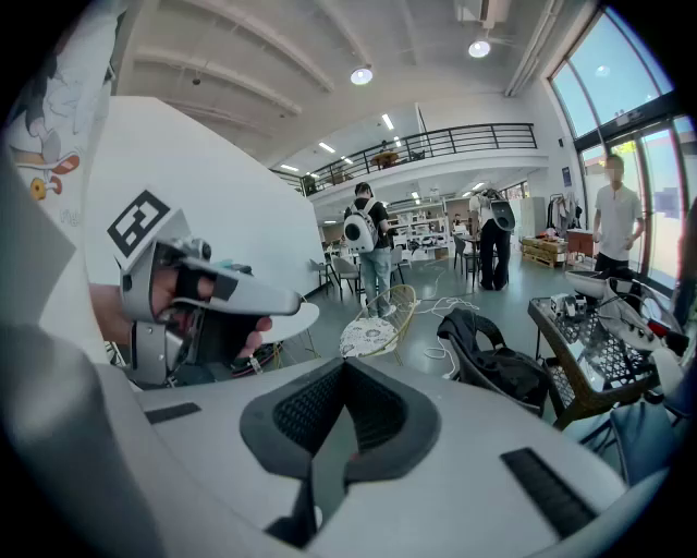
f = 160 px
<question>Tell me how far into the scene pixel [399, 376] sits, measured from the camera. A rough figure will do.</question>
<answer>Approx. 8 centimeters</answer>
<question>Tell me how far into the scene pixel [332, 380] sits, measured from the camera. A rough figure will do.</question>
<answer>Approx. 9 centimeters</answer>
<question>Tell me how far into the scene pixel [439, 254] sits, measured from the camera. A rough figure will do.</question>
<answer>Approx. 404 centimeters</answer>
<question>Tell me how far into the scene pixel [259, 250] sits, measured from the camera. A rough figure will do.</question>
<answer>Approx. 205 centimeters</answer>
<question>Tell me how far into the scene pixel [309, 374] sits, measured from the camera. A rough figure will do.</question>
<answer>Approx. 8 centimeters</answer>
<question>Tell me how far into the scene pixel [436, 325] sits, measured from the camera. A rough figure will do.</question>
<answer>Approx. 162 centimeters</answer>
